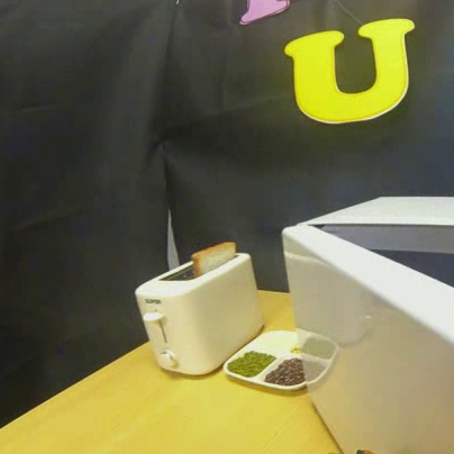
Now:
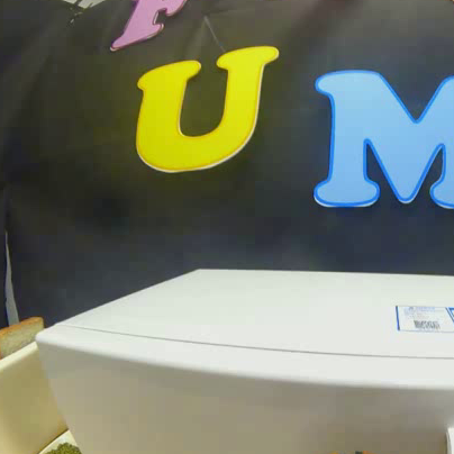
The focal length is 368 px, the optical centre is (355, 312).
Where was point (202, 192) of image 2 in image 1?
[360, 142]
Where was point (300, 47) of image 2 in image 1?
[429, 19]
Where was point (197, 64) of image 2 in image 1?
[339, 34]
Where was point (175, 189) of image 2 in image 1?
[333, 140]
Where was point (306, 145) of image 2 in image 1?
[451, 101]
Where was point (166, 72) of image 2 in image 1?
[311, 41]
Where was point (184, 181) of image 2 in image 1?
[342, 133]
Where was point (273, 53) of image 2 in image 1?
[409, 24]
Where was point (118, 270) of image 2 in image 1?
[289, 210]
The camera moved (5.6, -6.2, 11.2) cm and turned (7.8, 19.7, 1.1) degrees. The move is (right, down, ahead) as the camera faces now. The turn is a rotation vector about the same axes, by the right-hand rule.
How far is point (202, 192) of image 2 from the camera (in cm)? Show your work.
In image 1: (360, 142)
Lens distortion: too large to triangulate
Depth by eye ≈ 61.5 cm
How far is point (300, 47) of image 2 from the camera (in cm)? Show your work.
In image 1: (429, 19)
Lens distortion: too large to triangulate
Depth by eye ≈ 52.9 cm
